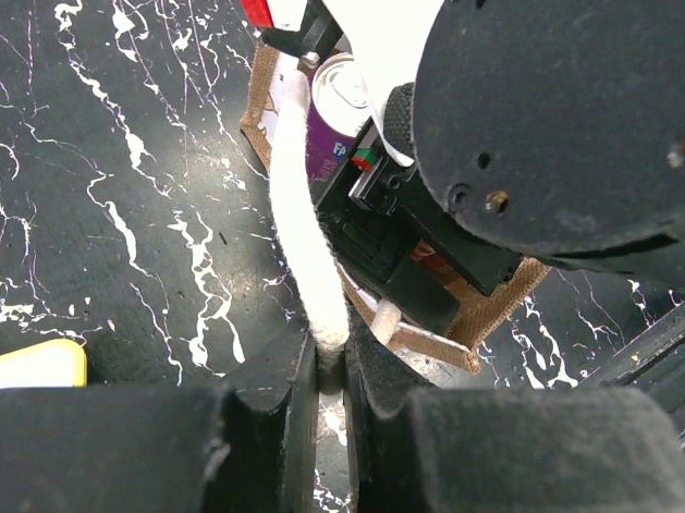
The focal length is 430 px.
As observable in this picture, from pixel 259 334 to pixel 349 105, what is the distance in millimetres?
175

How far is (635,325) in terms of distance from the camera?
38.5 centimetres

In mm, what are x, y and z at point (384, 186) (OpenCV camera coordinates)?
(15, -24, 148)

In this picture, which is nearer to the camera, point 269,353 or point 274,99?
point 269,353

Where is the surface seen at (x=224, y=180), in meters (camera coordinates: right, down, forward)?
(-0.092, -0.060, 0.332)

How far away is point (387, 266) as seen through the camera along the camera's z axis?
171mm

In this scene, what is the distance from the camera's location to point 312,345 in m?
0.109

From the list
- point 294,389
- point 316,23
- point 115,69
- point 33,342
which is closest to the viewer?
point 294,389

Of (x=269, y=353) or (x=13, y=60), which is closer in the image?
(x=269, y=353)

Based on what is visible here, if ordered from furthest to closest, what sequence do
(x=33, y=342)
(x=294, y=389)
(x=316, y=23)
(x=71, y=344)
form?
(x=33, y=342) > (x=71, y=344) > (x=316, y=23) > (x=294, y=389)

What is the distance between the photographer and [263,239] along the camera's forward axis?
33.0cm

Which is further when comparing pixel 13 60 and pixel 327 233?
pixel 13 60

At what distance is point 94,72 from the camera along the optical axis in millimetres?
327

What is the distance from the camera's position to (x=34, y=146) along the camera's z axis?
12.12 inches

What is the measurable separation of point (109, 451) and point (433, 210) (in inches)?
5.47

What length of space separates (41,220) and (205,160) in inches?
4.85

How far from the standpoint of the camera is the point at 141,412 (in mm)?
32

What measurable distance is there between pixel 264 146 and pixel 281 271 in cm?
10.0

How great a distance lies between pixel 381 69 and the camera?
0.411 feet

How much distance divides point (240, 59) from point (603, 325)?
0.390 m

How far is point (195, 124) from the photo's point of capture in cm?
33.6

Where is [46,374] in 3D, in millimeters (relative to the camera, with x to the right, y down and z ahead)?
(-176, 70, 248)

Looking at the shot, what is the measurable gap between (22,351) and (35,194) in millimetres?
115
